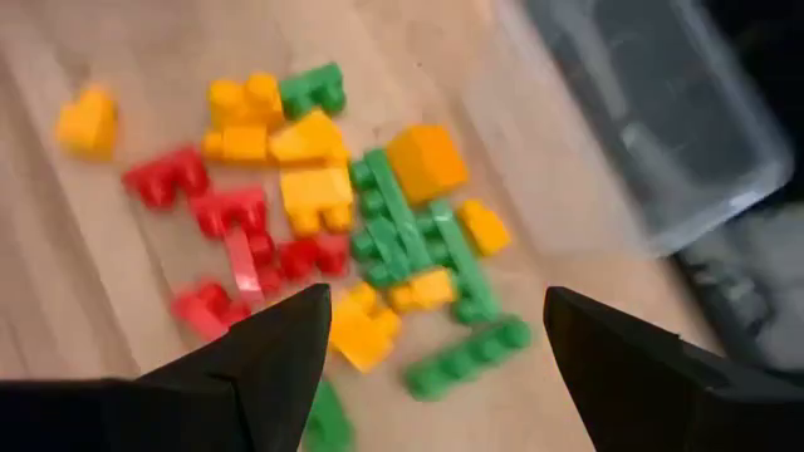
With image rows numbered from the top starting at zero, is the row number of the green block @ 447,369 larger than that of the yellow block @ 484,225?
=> yes
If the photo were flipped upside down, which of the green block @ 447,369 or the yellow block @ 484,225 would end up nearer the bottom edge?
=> the yellow block
